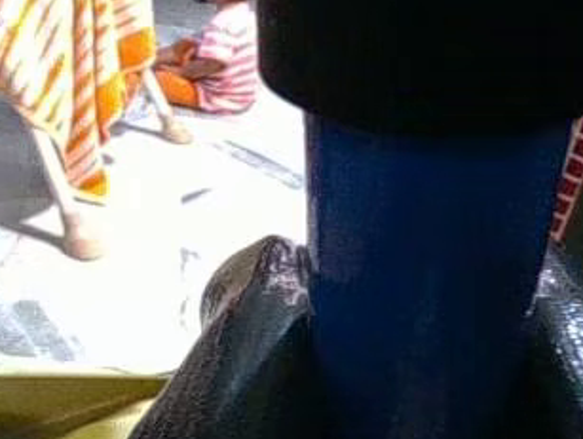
Point x=276, y=430 has a depth from the camera of 6.3 cm.
The z-distance from the camera to point x=471, y=280 is 6.0 cm.
The camera is separated from point x=122, y=346 by 126.3 cm.
